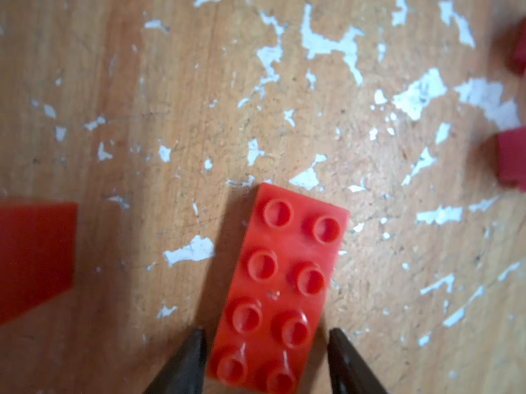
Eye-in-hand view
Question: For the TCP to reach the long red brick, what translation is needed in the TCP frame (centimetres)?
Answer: 0.5 to the right / 2.5 up / 0.0 back

